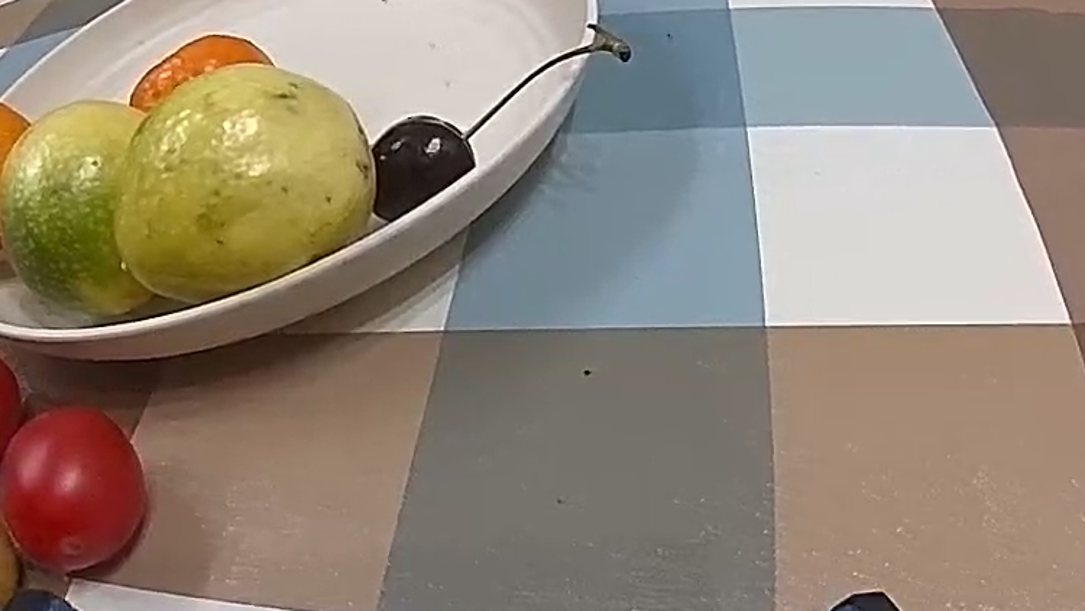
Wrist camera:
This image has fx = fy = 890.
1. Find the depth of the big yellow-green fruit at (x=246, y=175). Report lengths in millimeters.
170mm
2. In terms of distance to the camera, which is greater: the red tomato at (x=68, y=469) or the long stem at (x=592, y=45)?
the long stem
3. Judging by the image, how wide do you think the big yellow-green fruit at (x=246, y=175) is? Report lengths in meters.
0.057m
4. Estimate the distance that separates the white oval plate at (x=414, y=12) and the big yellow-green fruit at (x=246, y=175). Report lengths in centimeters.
15.7cm
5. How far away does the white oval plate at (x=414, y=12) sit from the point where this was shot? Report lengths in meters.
0.299m
